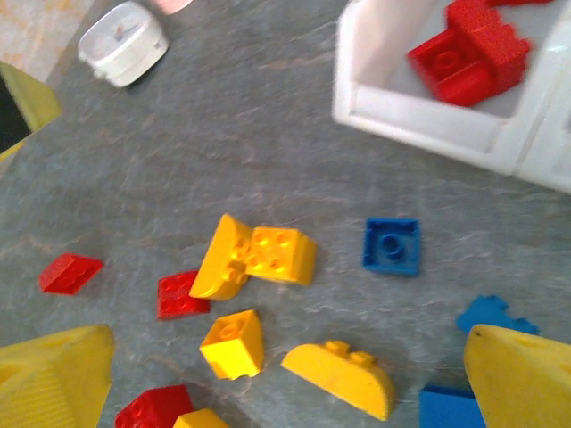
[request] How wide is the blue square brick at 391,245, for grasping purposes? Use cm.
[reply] 3.3
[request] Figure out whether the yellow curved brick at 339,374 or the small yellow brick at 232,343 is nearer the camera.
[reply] yellow curved brick
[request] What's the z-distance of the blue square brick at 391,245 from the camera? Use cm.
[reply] 21.7
